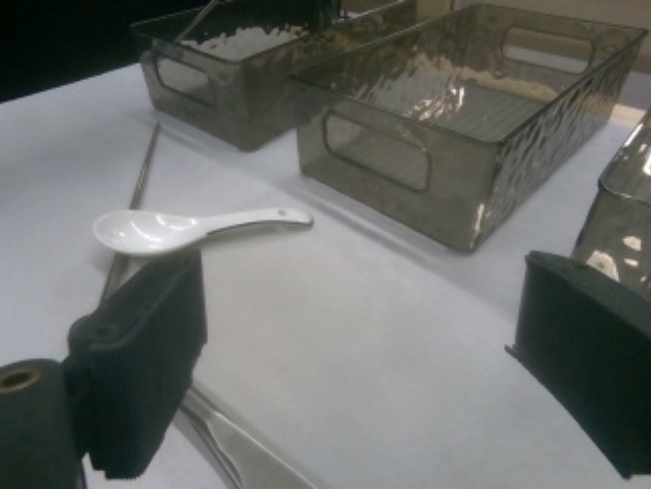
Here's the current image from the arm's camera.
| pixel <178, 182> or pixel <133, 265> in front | Pixel <133, 265> |
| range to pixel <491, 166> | 0.23 m |
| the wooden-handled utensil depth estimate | Wooden-handled utensil not visible |
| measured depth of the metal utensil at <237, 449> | 0.19 m |
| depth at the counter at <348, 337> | 0.23 m |
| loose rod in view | True |
